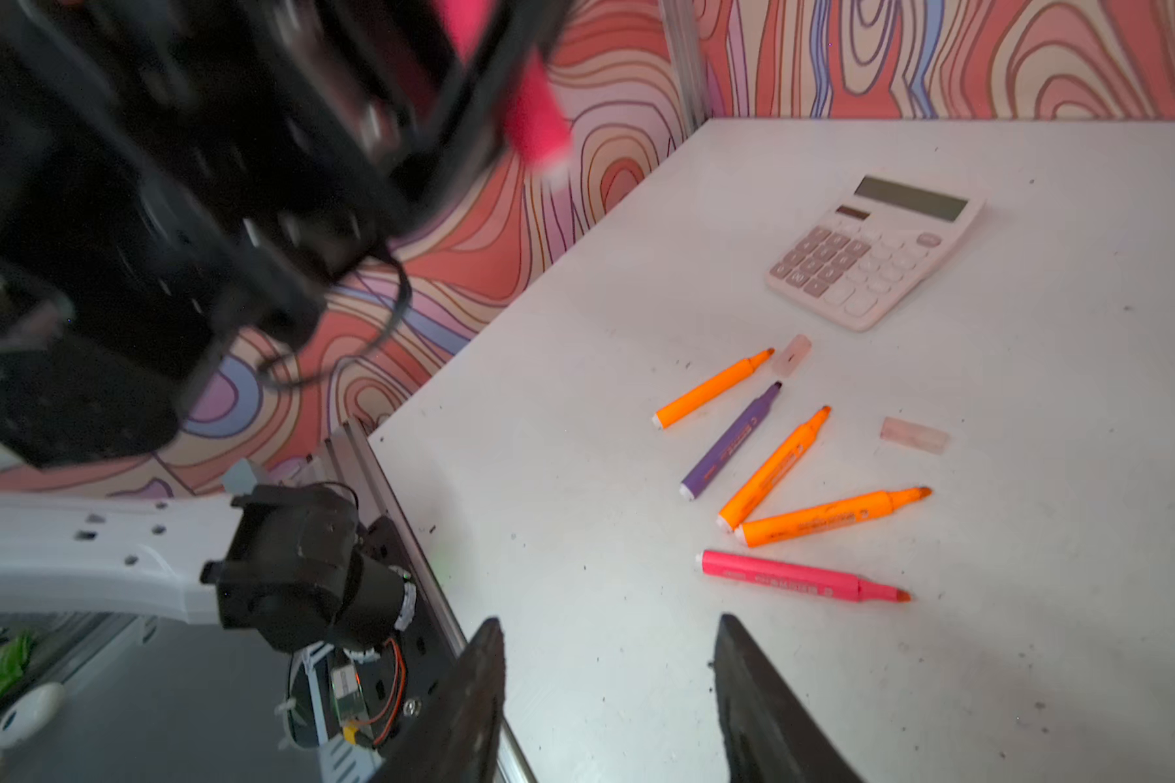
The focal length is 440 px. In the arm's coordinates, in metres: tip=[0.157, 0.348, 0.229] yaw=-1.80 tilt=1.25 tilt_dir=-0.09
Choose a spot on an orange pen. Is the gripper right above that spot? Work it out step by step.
Orange pen: pixel (790, 452)
Where the gripper would land: (745, 754)
Gap right in the picture: about 0.071 m
Gap up in the picture: about 0.160 m
Picture right, in the arm's axes = (cos(yaw), sin(yaw)) = (cos(-1.80), sin(-1.80)) = (-0.227, -0.974)
Picture up, in the arm's axes = (-sin(yaw), cos(yaw)) = (0.974, -0.227)
Move = gap right * picture right + gap up * picture up = 0.071 * (-0.227, -0.974) + 0.160 * (0.974, -0.227) = (0.140, -0.105) m
Target = tip + move = (0.157, 0.348) + (0.140, -0.105) = (0.297, 0.243) m
Distance to move = sqrt(0.140^2 + (-0.105)^2) = 0.175 m
Lined up (within 0.02 m)? 0.175 >= 0.02, so no
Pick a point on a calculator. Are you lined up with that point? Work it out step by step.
Calculator: pixel (890, 232)
Where the gripper would land: (745, 754)
Gap right in the picture: about 0.211 m
Gap up in the picture: about 0.337 m
Picture right, in the arm's axes = (cos(yaw), sin(yaw)) = (cos(-1.80), sin(-1.80)) = (-0.227, -0.974)
Picture up, in the arm's axes = (-sin(yaw), cos(yaw)) = (0.974, -0.227)
Move = gap right * picture right + gap up * picture up = 0.211 * (-0.227, -0.974) + 0.337 * (0.974, -0.227) = (0.280, -0.282) m
Target = tip + move = (0.157, 0.348) + (0.280, -0.282) = (0.437, 0.066) m
Distance to move = sqrt(0.280^2 + (-0.282)^2) = 0.397 m
Lined up (within 0.02 m)? 0.397 >= 0.02, so no
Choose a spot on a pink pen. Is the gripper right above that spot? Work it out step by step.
Pink pen: pixel (807, 580)
Where the gripper would land: (745, 754)
Gap right in the picture: about 0.056 m
Gap up in the picture: about 0.077 m
Picture right, in the arm's axes = (cos(yaw), sin(yaw)) = (cos(-1.80), sin(-1.80)) = (-0.227, -0.974)
Picture up, in the arm's axes = (-sin(yaw), cos(yaw)) = (0.974, -0.227)
Move = gap right * picture right + gap up * picture up = 0.056 * (-0.227, -0.974) + 0.077 * (0.974, -0.227) = (0.062, -0.072) m
Target = tip + move = (0.157, 0.348) + (0.062, -0.072) = (0.219, 0.276) m
Distance to move = sqrt(0.062^2 + (-0.072)^2) = 0.095 m
Lined up (within 0.02 m)? 0.095 >= 0.02, so no
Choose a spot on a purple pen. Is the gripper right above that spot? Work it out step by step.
Purple pen: pixel (741, 428)
Where the gripper would land: (745, 754)
Gap right in the picture: about 0.043 m
Gap up in the picture: about 0.191 m
Picture right, in the arm's axes = (cos(yaw), sin(yaw)) = (cos(-1.80), sin(-1.80)) = (-0.227, -0.974)
Picture up, in the arm's axes = (-sin(yaw), cos(yaw)) = (0.974, -0.227)
Move = gap right * picture right + gap up * picture up = 0.043 * (-0.227, -0.974) + 0.191 * (0.974, -0.227) = (0.176, -0.085) m
Target = tip + move = (0.157, 0.348) + (0.176, -0.085) = (0.333, 0.263) m
Distance to move = sqrt(0.176^2 + (-0.085)^2) = 0.195 m
Lined up (within 0.02 m)? 0.195 >= 0.02, so no
